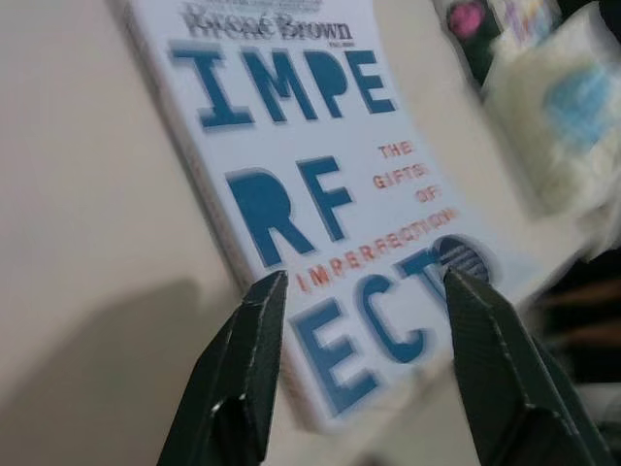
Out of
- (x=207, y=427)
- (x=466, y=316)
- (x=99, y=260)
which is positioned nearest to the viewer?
(x=207, y=427)

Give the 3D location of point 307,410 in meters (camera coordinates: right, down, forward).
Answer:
(-0.003, 0.064, 0.143)

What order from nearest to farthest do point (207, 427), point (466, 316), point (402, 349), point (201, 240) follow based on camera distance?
point (207, 427), point (466, 316), point (201, 240), point (402, 349)

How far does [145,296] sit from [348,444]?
0.099 m

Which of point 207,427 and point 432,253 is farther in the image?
point 432,253

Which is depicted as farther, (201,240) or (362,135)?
(362,135)

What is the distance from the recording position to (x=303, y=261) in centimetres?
15.9

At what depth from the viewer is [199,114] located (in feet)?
0.505

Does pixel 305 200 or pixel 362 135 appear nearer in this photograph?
pixel 305 200

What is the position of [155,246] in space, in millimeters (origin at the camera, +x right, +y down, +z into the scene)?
(-52, 4, 129)

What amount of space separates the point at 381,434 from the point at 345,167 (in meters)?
0.122

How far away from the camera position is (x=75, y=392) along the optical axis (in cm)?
10.0

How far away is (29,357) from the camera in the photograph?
96mm

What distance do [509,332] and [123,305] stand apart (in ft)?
0.334

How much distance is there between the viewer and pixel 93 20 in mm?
142

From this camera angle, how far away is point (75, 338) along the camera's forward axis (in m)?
0.104

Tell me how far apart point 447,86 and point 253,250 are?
0.364 meters

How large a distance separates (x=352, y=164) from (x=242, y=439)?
0.148 meters

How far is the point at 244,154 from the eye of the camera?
0.524 feet

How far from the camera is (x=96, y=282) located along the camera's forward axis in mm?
113

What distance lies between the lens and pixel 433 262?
20.4 cm

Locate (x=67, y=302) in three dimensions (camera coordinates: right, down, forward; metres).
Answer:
(-0.067, 0.018, 0.106)

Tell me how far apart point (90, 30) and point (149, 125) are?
3.9 cm
